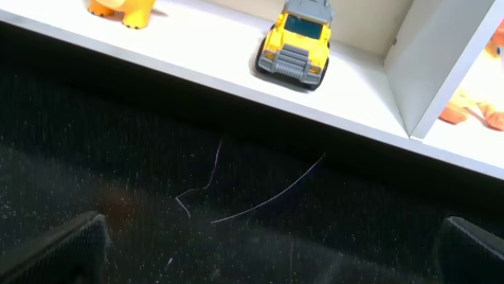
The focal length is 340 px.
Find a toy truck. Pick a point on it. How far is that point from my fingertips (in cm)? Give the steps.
Where the fingertips would meet: at (251, 260), depth ≈ 9.6 cm
Toy truck: at (292, 56), depth ≈ 29.3 cm
Forward = object depth - fingertip depth = 29.3 - 9.6 = 19.7 cm
Right of the fingertips ≈ 3.5 cm
Down from the fingertips ≈ -10.1 cm
Straight-line distance = √(forward² + right² + down²) = √(19.7² + 3.5² + (-10.1)²) = 22.4 cm
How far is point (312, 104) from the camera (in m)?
0.304
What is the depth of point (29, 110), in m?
0.346
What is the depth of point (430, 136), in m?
0.308
